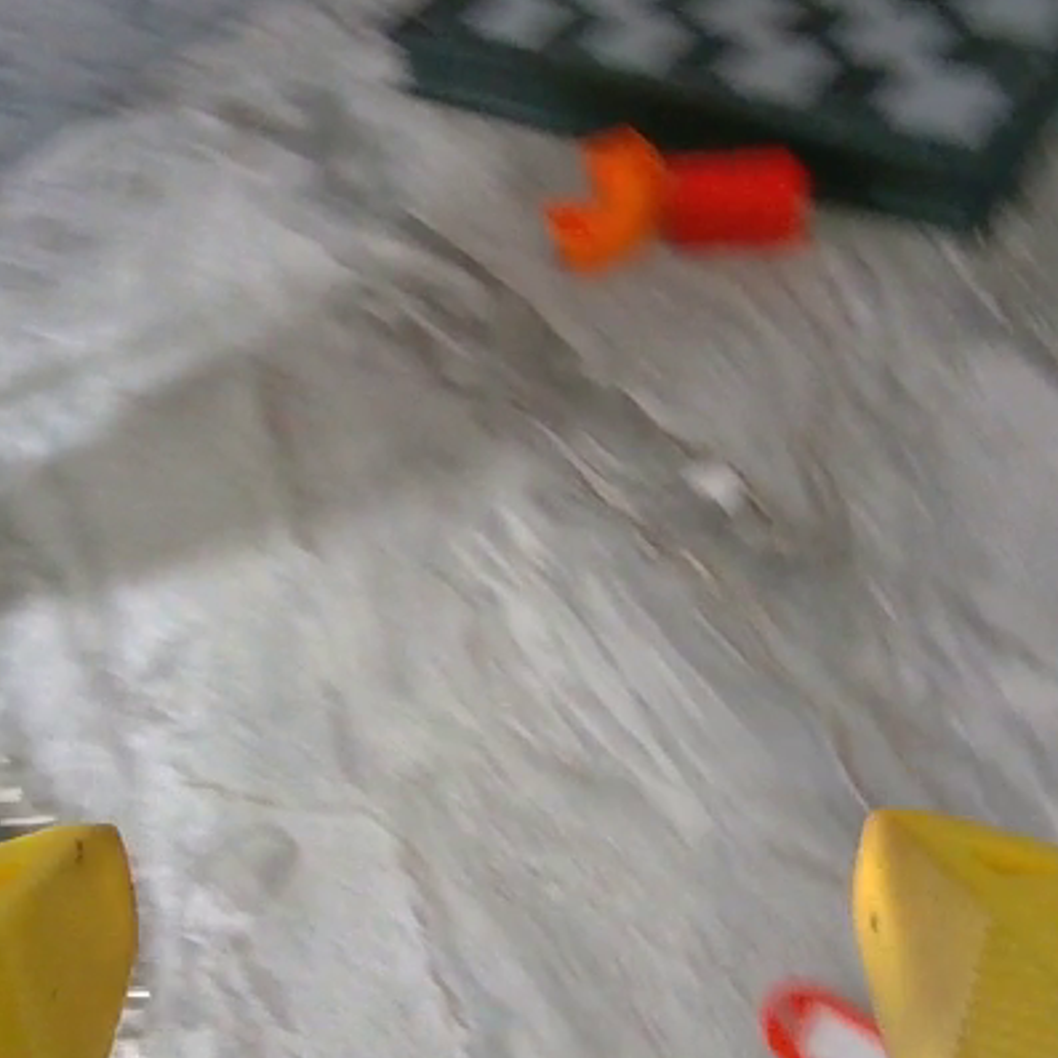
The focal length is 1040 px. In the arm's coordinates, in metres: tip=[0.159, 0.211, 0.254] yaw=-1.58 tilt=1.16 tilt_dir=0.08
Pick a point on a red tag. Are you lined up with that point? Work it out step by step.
Red tag: at (824, 1048)
Spot straight below the gripper: below the picture
Gap right in the picture ~ 0.040 m
Gap up in the picture ~ 0.030 m
Picture right, in the arm's axes = (cos(yaw), sin(yaw)) = (cos(-1.58), sin(-1.58)) = (-0.009, -1.000)
Picture up, in the arm's axes = (-sin(yaw), cos(yaw)) = (1.000, -0.009)
Move = gap right * picture right + gap up * picture up = 0.040 * (-0.009, -1.000) + 0.030 * (1.000, -0.009) = (0.030, -0.040) m
New position = tip + move = (0.159, 0.211) + (0.030, -0.040) = (0.189, 0.171) m
Length of the move = sqrt(0.030**2 + (-0.040)**2) = 0.050 m
Lined up (within 0.02 m)? 0.050 >= 0.02, so no
